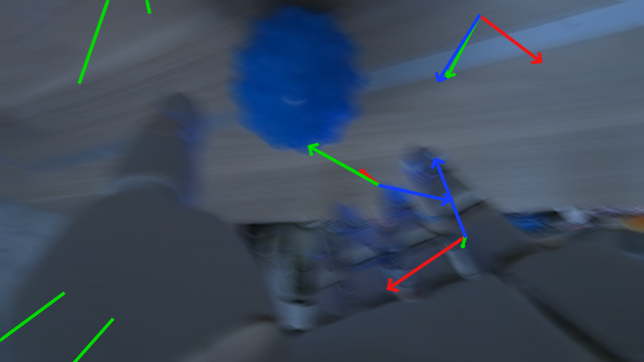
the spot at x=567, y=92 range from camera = 0.25 m
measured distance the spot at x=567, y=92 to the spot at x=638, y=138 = 0.09 m
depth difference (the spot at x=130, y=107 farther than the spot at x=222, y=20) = 0.09 m
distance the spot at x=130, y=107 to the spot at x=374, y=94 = 0.20 m
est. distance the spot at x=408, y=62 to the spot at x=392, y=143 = 0.10 m
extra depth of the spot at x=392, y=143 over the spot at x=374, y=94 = 0.06 m
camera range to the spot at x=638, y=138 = 0.29 m
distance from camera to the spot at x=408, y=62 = 0.23 m
